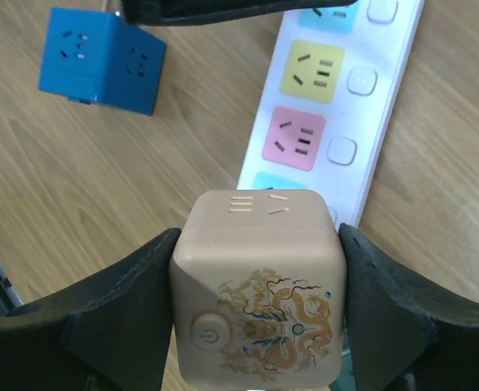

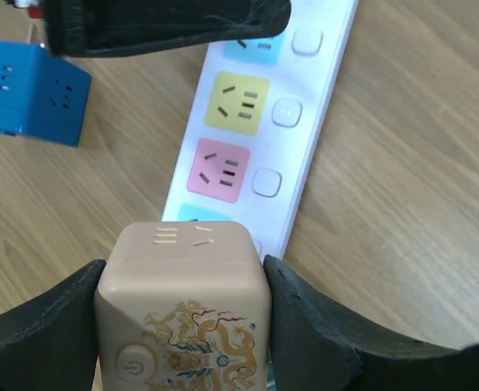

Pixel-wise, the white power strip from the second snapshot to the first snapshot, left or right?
right

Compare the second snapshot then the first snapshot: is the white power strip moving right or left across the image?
right

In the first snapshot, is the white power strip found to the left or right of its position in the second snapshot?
right

